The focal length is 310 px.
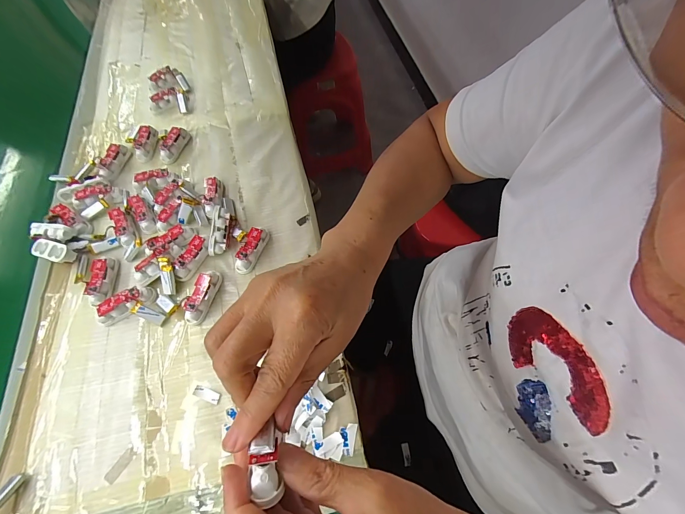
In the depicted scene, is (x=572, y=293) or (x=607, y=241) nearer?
(x=607, y=241)

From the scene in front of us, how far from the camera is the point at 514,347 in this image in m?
0.271

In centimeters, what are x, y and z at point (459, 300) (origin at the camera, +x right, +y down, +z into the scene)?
(14.6, 5.4, 38.7)

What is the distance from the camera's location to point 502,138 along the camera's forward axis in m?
0.260

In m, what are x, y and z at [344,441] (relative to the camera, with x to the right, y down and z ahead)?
(0.002, 0.172, 0.289)

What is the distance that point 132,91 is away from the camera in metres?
0.532

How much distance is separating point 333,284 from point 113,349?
28.8cm

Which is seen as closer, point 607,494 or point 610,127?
point 610,127

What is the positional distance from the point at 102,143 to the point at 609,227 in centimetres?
62.2

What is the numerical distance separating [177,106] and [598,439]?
655 millimetres

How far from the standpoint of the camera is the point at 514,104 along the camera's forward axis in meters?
0.242

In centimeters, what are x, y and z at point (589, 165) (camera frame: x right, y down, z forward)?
(16.3, -6.1, 20.5)

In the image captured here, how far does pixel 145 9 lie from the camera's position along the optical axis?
66.6 centimetres

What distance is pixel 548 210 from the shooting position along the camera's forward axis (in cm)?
23.3

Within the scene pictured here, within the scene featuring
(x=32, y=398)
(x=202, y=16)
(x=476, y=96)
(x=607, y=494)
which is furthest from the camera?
(x=202, y=16)

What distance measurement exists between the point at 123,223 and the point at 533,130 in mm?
446

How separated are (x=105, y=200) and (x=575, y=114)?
1.685 ft

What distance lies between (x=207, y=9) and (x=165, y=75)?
0.867ft

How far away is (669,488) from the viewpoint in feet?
0.603

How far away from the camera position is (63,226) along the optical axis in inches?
14.65

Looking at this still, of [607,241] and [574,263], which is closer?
[607,241]

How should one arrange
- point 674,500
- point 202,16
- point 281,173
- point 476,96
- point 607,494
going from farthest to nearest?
point 202,16 → point 281,173 → point 476,96 → point 607,494 → point 674,500

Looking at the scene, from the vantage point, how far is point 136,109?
0.504 meters
